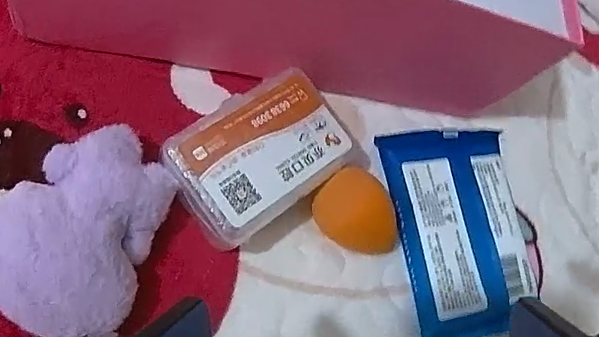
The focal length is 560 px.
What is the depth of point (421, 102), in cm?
33.3
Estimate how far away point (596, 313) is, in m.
0.347
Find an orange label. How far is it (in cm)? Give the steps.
Position in the image: (258, 162)
Edges: (223, 104), (292, 205)
Apparent span = √((292 − 223)² + (205 − 104)²) = 122 px
Real span ≈ 5.9 cm
Depth = focal length × real span / apparent span = 560 × 5.9 / 122 = 27.1 cm
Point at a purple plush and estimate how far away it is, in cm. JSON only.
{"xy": [62, 237], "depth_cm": 20.5}
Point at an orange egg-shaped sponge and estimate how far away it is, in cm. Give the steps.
Position in the image: (352, 211)
Edges: (331, 240), (386, 191)
Apparent span = √((386 − 331)² + (240 − 191)²) = 74 px
Real span ≈ 3.8 cm
Depth = focal length × real span / apparent span = 560 × 3.8 / 74 = 28.8 cm
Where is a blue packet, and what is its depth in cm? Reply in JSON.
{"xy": [454, 237], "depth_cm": 30.4}
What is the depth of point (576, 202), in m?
0.370
